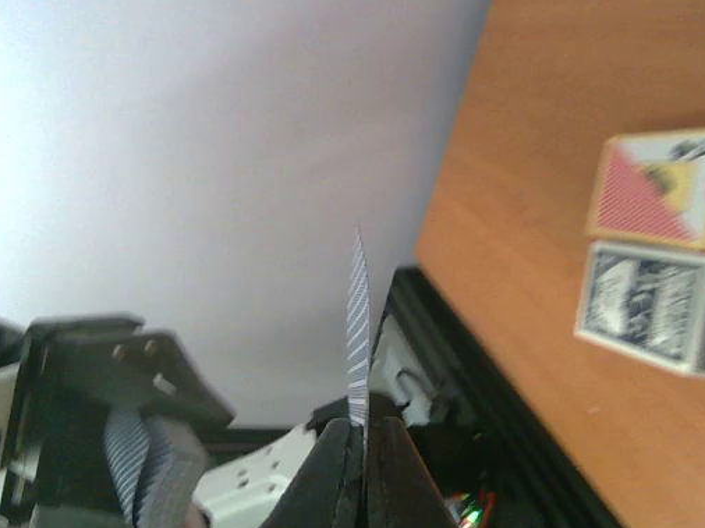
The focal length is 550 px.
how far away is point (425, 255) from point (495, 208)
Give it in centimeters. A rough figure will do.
15 cm.
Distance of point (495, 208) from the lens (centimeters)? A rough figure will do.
51 cm.
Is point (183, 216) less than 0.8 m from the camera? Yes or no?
Yes.
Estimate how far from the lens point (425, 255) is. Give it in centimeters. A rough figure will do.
65 cm.
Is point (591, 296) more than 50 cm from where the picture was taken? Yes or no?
No.
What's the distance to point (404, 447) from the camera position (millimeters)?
78 mm.
